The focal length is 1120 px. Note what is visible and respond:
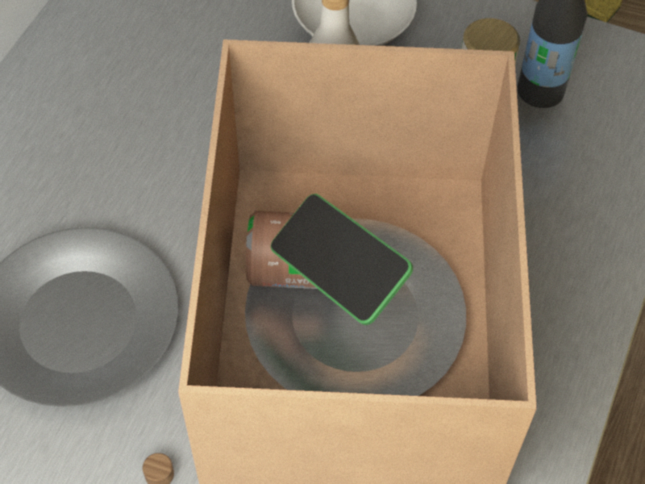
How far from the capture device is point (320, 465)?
1.07 m

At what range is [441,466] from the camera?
1.05 meters

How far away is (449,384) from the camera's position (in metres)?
1.19

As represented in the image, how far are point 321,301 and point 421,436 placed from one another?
278mm

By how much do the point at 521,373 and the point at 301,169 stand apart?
44.9cm

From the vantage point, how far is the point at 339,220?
3.724 feet

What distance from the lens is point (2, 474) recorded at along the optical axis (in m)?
1.13

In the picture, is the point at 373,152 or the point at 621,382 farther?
the point at 621,382

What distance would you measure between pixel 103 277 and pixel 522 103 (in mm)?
558

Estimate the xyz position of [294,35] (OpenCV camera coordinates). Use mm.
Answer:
(-36, -268, 1462)

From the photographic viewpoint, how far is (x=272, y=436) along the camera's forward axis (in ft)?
3.32

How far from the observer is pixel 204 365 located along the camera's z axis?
3.498 ft

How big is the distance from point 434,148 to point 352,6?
29.9cm

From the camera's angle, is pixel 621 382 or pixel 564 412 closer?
pixel 564 412

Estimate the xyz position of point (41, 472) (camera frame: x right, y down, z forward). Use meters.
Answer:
(-0.284, 0.233, 1.134)

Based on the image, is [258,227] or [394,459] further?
[258,227]

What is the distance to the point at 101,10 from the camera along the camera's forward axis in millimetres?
1483

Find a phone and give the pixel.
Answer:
(342,258)
